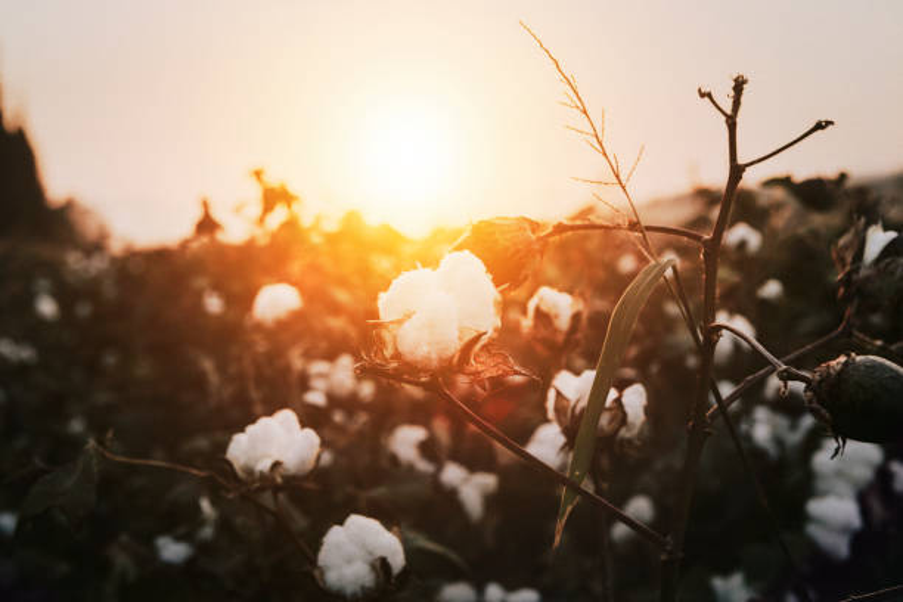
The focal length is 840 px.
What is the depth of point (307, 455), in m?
0.627
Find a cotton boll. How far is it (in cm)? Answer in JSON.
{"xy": [275, 447], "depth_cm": 62.2}
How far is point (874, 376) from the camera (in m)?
0.403
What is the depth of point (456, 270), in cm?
48.0
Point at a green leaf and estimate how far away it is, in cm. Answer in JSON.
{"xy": [607, 378], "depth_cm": 41.4}
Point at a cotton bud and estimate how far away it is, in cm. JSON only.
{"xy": [438, 312], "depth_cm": 45.5}
